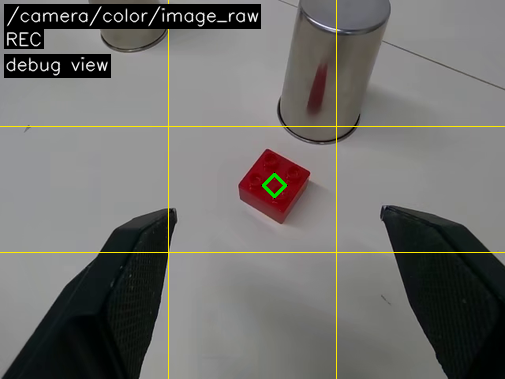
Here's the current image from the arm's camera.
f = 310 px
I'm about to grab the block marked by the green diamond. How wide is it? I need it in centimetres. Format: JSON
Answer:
{"value_cm": 3.4}
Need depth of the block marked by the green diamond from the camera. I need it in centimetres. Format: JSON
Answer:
{"value_cm": 18.3}
